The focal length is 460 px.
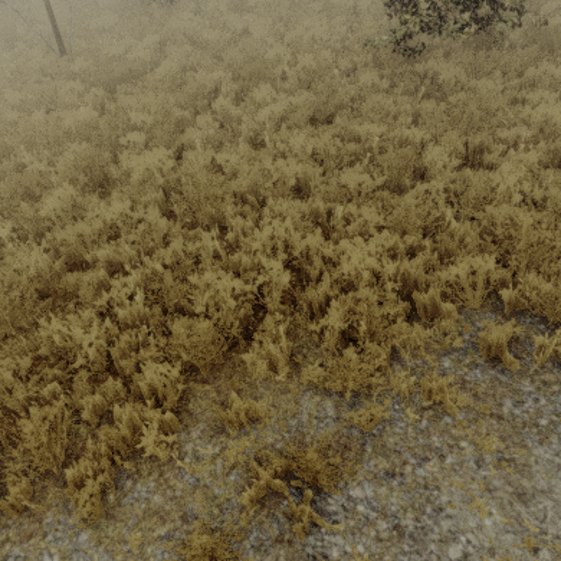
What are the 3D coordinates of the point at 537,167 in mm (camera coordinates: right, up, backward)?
(3088, 1375, -6066)

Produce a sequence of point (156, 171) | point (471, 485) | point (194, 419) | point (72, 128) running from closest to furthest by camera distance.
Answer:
1. point (471, 485)
2. point (194, 419)
3. point (156, 171)
4. point (72, 128)

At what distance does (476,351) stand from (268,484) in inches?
90.7

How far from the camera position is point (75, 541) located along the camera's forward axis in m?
3.33

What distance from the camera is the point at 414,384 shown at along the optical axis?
167 inches

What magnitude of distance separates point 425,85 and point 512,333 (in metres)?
5.60

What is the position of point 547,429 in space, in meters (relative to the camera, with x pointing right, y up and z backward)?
(2.08, -1.18, -3.91)

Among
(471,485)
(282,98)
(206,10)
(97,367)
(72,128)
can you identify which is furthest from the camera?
(206,10)

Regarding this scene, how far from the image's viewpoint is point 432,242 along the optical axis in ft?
18.2

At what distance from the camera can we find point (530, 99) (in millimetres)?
7577

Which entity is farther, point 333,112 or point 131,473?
point 333,112

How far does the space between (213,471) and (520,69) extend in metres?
8.46

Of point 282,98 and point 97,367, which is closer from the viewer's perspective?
point 97,367

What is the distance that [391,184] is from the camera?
6402 millimetres

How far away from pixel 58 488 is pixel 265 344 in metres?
2.20

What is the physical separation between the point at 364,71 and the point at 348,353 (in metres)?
6.67

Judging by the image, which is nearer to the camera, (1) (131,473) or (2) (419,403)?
(1) (131,473)

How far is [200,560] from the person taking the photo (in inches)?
119

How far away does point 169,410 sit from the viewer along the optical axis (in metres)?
4.05

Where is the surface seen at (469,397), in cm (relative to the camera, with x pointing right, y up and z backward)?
(158, -100, -413)

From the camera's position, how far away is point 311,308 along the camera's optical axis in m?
5.09

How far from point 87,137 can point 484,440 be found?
7763 mm

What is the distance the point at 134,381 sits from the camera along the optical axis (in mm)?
4376
